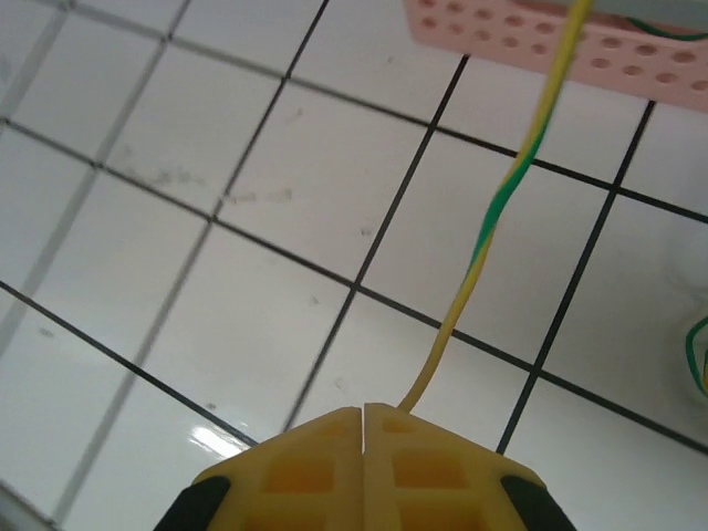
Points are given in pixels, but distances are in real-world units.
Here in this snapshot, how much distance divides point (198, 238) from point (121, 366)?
9.0 cm

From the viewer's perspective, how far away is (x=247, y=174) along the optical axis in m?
0.267

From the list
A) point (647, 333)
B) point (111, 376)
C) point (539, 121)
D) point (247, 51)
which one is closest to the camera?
point (647, 333)

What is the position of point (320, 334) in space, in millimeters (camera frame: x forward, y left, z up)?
(238, 18, -35)

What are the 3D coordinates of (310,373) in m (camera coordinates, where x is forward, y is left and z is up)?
(0.235, 0.023, -0.055)

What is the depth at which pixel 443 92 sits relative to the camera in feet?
0.815

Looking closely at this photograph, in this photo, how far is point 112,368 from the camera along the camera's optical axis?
26.2 cm

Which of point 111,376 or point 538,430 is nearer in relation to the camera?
point 538,430

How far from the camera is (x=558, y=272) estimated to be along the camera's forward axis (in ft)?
0.712

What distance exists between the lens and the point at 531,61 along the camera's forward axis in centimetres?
22.9

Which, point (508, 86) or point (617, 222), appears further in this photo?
point (508, 86)

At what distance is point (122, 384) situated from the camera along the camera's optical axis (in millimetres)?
258

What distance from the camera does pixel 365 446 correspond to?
2.83 inches

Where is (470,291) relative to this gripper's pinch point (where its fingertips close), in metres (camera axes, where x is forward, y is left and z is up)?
(0.129, -0.057, 0.024)

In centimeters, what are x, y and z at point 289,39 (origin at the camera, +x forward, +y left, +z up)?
(27.8, 4.1, 14.8)

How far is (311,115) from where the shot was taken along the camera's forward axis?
0.868 feet

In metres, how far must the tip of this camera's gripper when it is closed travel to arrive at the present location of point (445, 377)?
0.135

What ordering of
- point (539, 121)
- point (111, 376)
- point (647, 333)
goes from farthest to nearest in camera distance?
point (111, 376) → point (539, 121) → point (647, 333)

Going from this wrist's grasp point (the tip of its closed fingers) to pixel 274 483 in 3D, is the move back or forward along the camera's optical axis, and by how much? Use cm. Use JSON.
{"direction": "back", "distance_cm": 2.4}

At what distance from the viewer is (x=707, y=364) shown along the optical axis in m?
0.194

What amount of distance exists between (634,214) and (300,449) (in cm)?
21.3

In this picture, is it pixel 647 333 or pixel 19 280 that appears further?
pixel 19 280

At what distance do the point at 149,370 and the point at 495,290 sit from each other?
0.659 feet

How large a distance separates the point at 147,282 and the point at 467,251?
19.1 cm

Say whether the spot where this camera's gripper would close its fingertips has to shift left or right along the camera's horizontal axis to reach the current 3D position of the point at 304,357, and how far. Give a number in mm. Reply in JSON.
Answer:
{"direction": "left", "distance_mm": 29}

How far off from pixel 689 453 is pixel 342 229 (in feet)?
0.637

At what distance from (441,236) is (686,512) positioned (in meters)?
0.163
